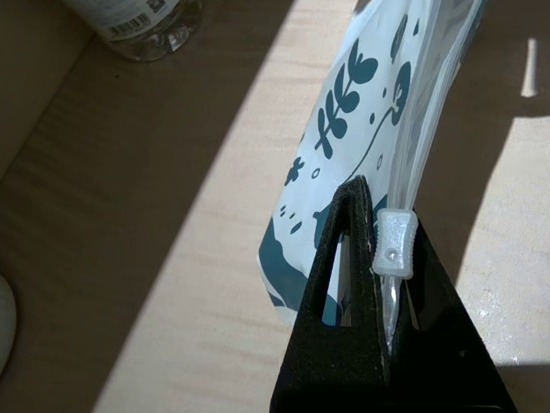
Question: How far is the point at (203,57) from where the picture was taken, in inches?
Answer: I'd estimate 11.0in.

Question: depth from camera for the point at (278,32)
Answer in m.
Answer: The point at (278,32) sits about 0.263m away.

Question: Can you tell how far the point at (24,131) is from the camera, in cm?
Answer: 31.0cm, roughly.

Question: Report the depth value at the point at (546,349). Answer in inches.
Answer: About 6.0in from the camera.

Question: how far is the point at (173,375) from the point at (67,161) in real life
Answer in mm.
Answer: Approximately 157mm.

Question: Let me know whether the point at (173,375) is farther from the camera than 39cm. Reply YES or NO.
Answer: NO

